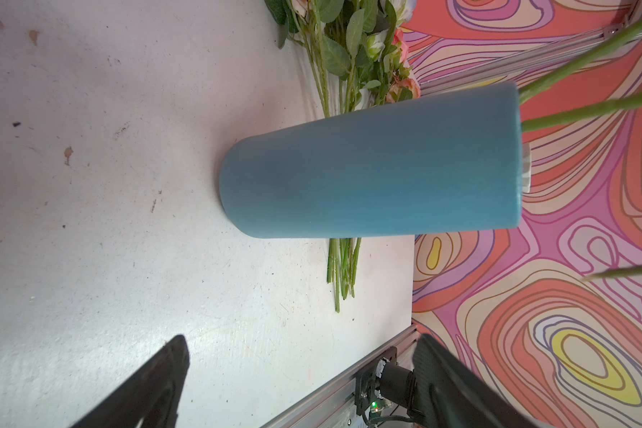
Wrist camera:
The TCP must translate sideways to align with the blue vase located at [413, 167], by 58 millimetres to the right.
From the viewpoint of this photo, the blue vase located at [413, 167] is 125 millimetres away.
